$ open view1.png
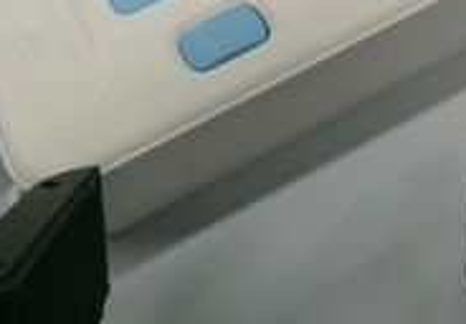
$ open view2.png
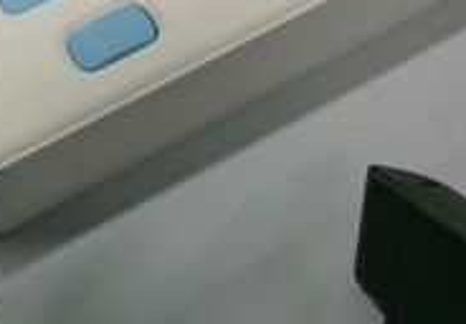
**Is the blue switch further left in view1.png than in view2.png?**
no

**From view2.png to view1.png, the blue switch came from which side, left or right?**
left

